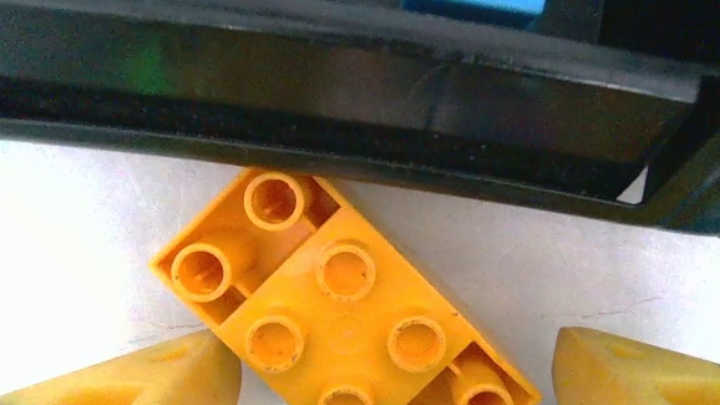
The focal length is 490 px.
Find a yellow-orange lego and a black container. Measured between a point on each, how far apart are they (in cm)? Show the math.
Yellow-orange lego: at (343, 339), depth ≈ 7.6 cm
Black container: at (374, 114), depth ≈ 6.1 cm
Offset across the image ≈ 3.4 cm
Depth offset = 7.6 − 6.1 = 1.5 cm
Distance = √(offset across the image² + depth offset²) = √(3.4² + 1.5²) = 3.7 cm
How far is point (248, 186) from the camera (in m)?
0.075
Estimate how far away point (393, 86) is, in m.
0.058
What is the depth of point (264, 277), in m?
0.083
